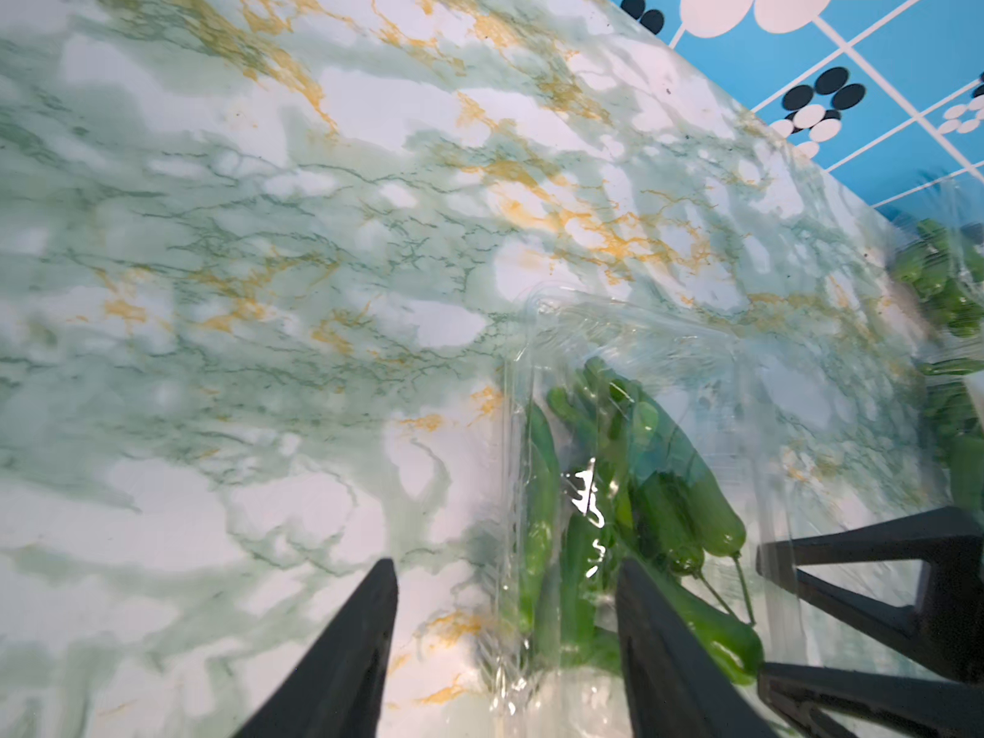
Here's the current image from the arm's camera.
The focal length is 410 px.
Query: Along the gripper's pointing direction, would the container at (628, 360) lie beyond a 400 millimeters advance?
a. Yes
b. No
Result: b
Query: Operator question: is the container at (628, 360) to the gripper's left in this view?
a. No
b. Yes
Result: a
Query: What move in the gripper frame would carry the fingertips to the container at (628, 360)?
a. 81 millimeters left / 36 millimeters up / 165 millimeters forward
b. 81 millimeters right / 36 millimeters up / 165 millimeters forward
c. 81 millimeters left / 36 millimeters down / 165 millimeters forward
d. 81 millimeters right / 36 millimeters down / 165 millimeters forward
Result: d
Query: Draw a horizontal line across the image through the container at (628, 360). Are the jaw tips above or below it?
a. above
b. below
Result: b
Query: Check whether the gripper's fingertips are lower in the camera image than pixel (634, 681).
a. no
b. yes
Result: a
